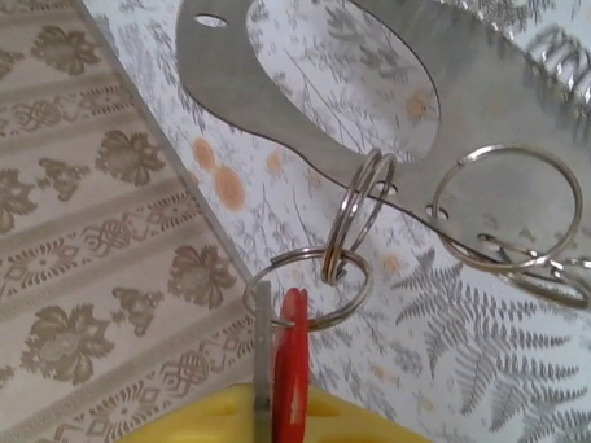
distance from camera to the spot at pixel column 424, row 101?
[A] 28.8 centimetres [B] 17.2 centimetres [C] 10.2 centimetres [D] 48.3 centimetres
[A]
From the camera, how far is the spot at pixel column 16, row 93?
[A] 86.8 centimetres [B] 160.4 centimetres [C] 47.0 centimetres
[C]
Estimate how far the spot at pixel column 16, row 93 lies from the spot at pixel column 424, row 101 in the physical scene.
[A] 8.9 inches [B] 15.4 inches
[B]
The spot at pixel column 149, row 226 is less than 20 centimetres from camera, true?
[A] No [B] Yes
[A]
